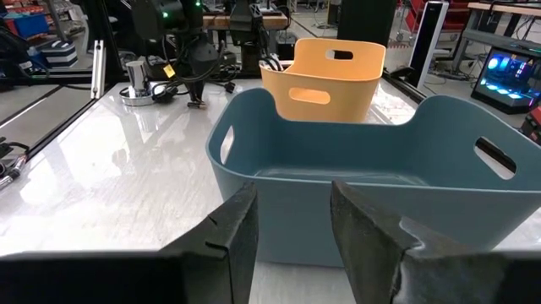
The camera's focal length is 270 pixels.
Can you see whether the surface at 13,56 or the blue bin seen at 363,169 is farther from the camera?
surface at 13,56
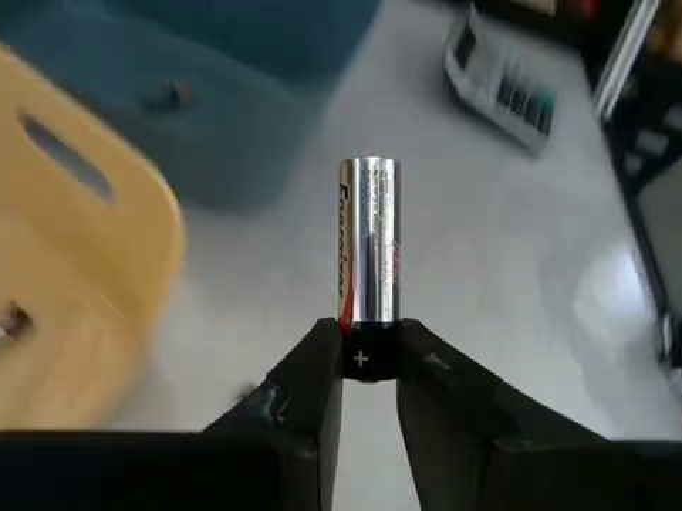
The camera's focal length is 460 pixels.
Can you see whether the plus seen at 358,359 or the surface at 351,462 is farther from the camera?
surface at 351,462
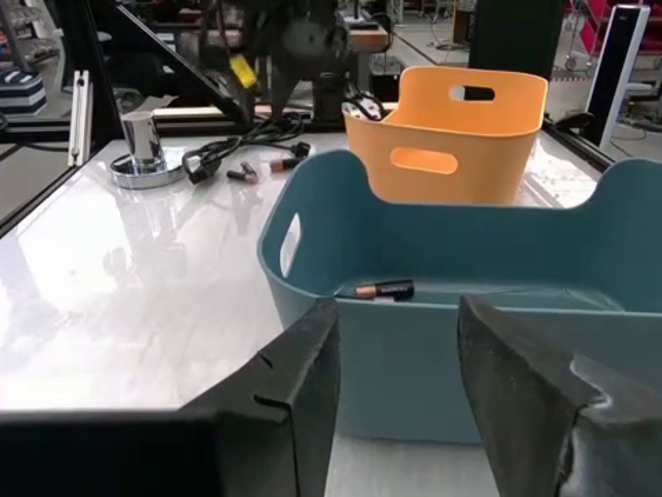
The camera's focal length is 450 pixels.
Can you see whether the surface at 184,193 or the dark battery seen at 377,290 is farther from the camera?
surface at 184,193
